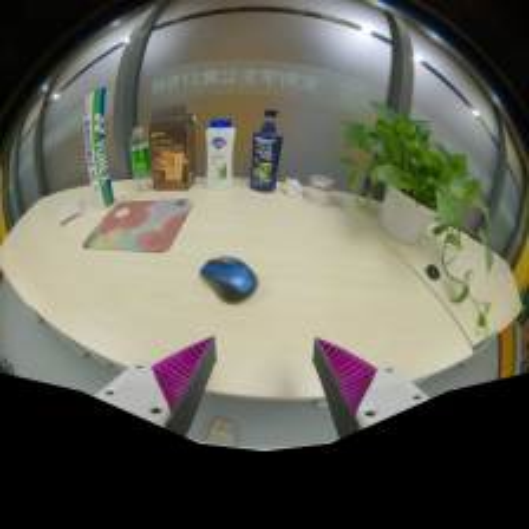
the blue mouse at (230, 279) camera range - 28.0 cm.
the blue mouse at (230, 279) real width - 5.4 cm.
